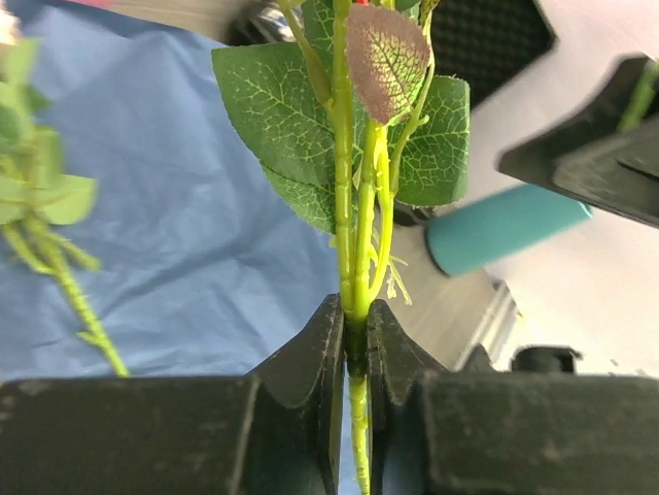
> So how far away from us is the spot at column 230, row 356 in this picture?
Roughly 36.0 centimetres.
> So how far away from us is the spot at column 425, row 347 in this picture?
Roughly 56.8 centimetres.
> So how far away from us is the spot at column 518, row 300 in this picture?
Roughly 83.1 centimetres.
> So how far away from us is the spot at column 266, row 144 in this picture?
Roughly 11.0 centimetres.
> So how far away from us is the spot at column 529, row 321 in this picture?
Roughly 83.2 centimetres.
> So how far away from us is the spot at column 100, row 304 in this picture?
Roughly 29.6 centimetres.
